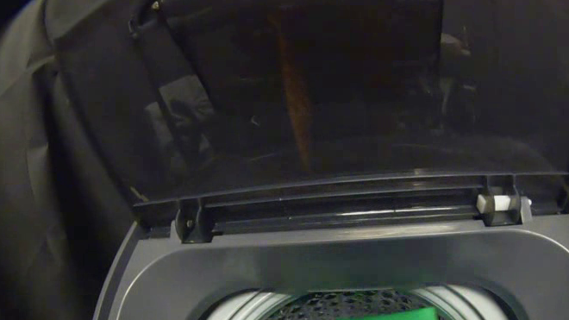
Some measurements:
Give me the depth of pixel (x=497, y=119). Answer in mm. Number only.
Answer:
164
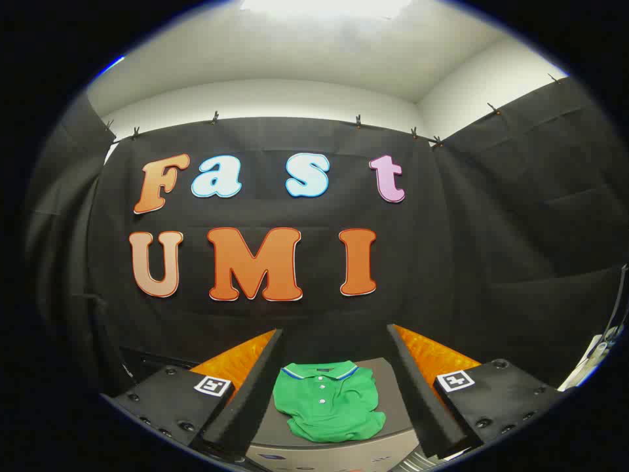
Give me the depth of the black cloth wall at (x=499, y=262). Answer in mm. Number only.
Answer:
729
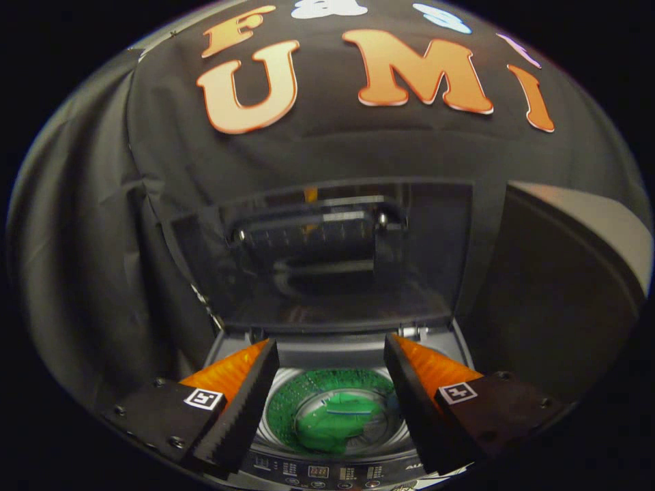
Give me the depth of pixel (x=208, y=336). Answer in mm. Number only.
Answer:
721
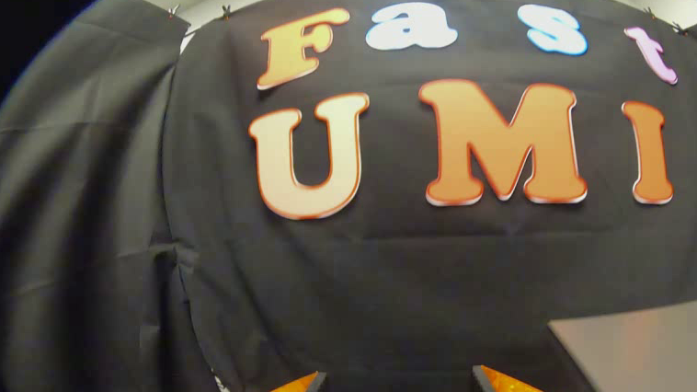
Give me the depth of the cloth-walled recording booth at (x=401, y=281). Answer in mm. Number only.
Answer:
603
